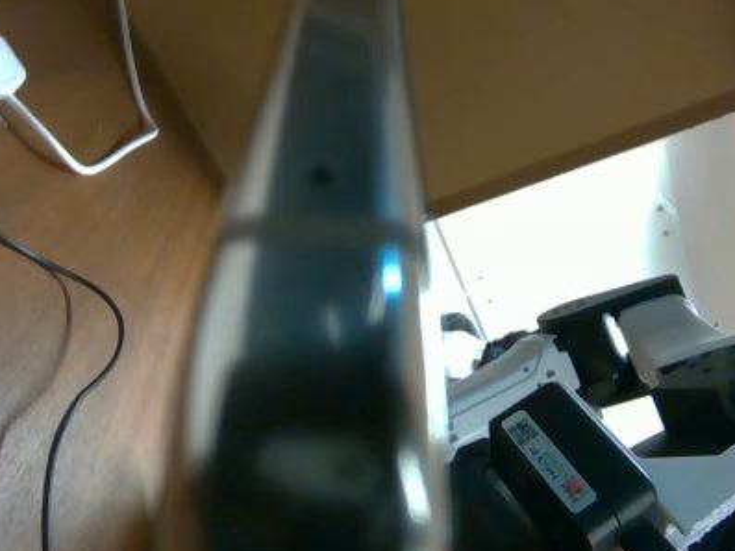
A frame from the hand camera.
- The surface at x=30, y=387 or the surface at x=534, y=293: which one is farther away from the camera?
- The surface at x=534, y=293.
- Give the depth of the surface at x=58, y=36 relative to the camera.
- 60.5 cm.
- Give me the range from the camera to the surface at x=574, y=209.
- 305.6 cm.
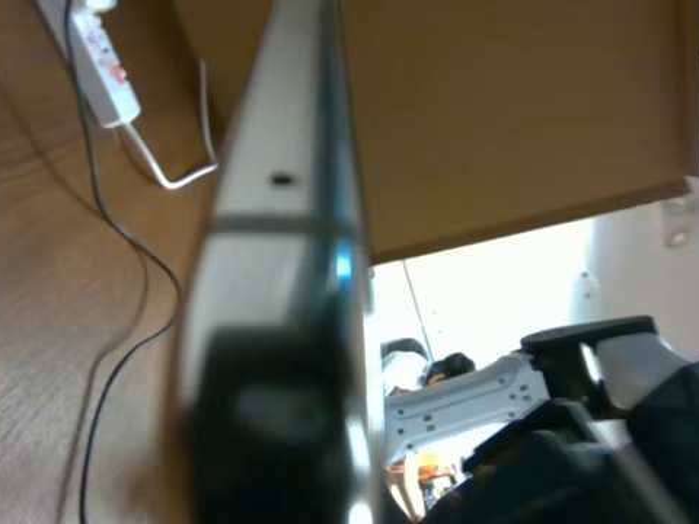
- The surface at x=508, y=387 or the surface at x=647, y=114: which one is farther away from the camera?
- The surface at x=647, y=114.
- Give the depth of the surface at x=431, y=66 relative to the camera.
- 82.4 cm.
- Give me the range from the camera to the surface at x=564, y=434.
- 19.1 cm.
